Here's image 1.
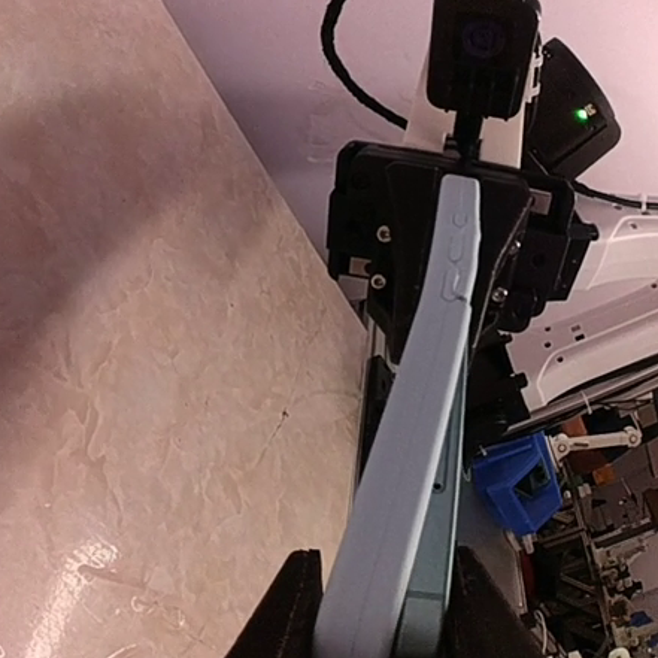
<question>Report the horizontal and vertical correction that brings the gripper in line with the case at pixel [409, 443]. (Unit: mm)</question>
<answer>5 mm to the right; 30 mm up</answer>
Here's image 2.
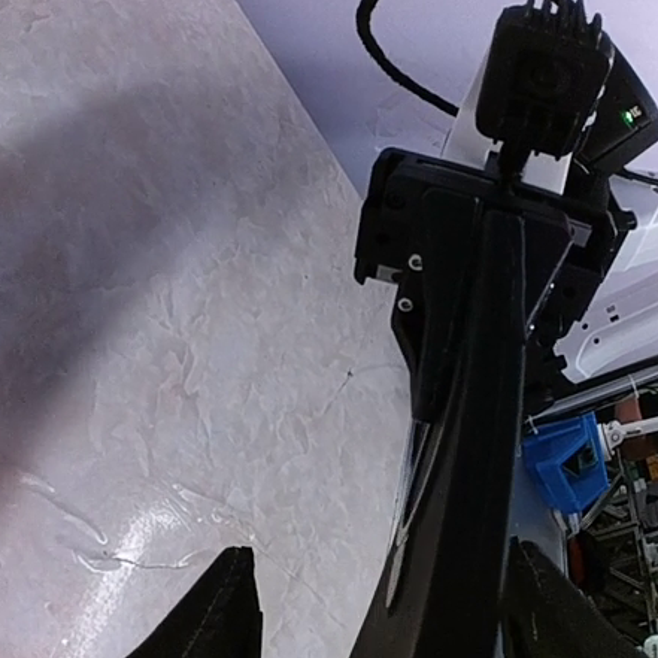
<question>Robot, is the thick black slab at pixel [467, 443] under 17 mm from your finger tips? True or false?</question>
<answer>false</answer>
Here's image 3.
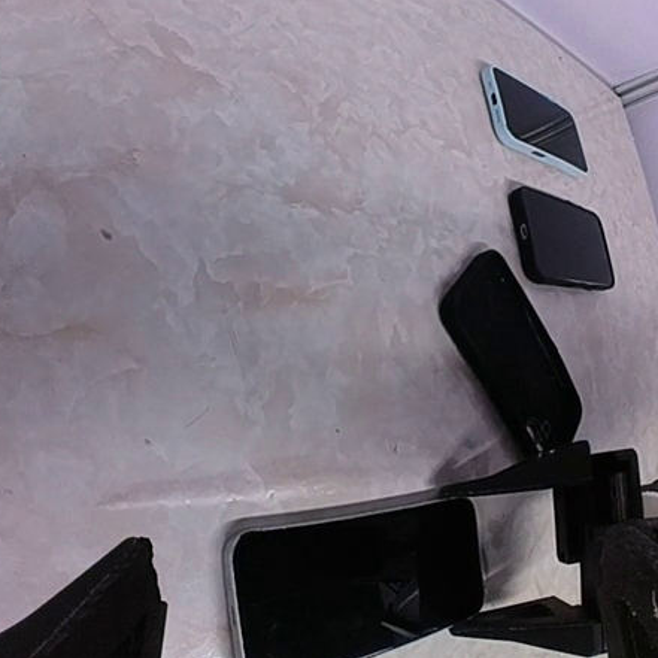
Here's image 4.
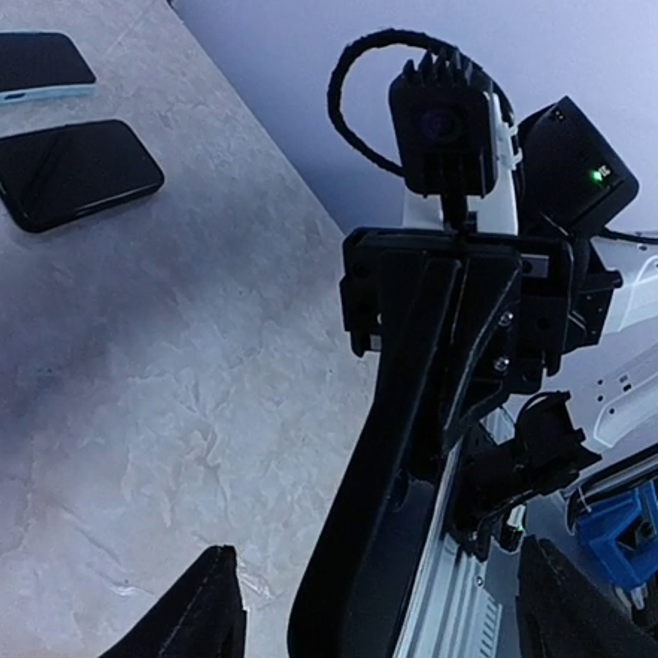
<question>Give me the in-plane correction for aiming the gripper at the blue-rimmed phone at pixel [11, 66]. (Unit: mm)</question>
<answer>278 mm to the left; 119 mm up</answer>
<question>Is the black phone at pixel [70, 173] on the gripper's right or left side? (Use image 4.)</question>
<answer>left</answer>
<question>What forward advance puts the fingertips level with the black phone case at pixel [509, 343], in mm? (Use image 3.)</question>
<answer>around 229 mm</answer>
